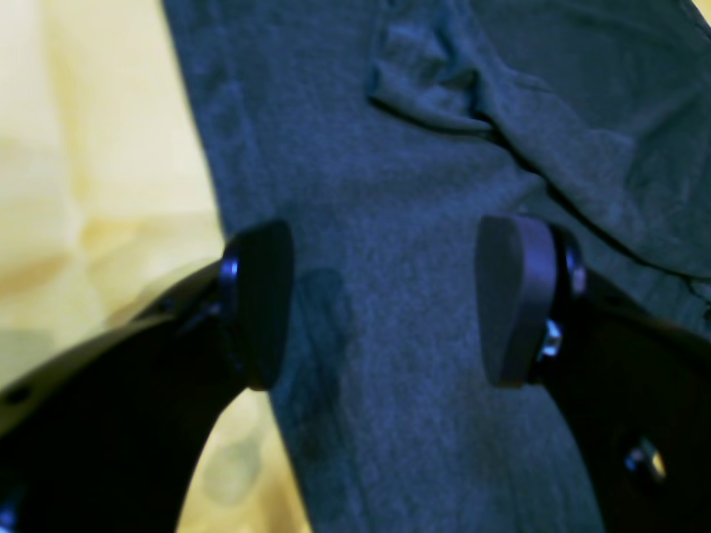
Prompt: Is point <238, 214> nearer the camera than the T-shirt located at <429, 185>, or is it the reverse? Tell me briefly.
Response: Weighing point <238, 214> against the T-shirt located at <429, 185> for camera distance, the nearer is point <238, 214>.

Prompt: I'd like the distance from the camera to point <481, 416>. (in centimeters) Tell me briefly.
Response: Seen from the camera, point <481, 416> lies at a depth of 20 centimeters.

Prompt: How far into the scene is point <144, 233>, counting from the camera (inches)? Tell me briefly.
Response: The camera is separated from point <144, 233> by 6 inches.

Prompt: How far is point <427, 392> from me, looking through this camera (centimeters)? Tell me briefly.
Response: Point <427, 392> is at a depth of 19 centimeters.

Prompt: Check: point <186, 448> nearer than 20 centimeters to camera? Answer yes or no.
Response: yes

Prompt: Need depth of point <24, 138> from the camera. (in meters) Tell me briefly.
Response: Along the camera's viewing axis, point <24, 138> is 0.14 meters out.

